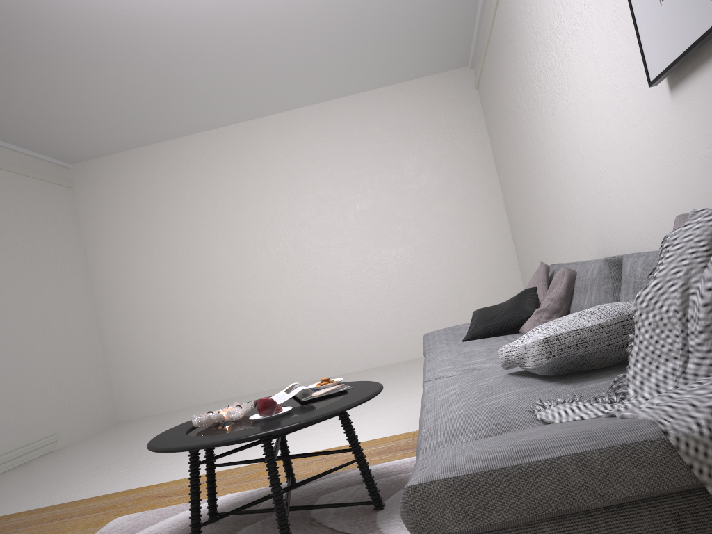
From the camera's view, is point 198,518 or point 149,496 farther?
point 149,496

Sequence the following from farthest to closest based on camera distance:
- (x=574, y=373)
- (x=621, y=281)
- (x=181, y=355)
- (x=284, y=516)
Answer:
(x=181, y=355), (x=621, y=281), (x=284, y=516), (x=574, y=373)

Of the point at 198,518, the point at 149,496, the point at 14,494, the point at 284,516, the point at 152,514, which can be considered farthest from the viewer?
the point at 14,494

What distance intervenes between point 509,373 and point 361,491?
0.96 metres

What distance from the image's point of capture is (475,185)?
719cm

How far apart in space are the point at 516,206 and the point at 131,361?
4899 millimetres

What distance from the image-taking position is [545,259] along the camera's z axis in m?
5.46

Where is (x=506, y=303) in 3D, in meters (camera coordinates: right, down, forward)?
(0.68, 0.19, 3.35)

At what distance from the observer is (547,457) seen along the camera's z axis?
96 centimetres

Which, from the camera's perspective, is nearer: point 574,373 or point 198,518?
point 574,373

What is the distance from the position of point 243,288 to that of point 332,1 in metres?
3.63

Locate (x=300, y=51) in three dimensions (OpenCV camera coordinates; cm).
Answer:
(-76, -204, 579)

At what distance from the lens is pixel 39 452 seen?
593 cm

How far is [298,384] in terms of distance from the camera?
8.95ft

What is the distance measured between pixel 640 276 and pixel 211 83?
16.6 ft

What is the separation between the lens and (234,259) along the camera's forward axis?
7399mm

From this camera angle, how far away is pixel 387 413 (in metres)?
4.28

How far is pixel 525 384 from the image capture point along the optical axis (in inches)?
69.7

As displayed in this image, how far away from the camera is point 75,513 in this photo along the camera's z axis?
3354mm

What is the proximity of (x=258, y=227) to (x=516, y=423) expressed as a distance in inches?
248

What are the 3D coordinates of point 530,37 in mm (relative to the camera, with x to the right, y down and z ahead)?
(1029, -1575, 4221)

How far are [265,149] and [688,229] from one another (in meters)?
6.51

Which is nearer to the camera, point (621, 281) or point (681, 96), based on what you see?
point (681, 96)
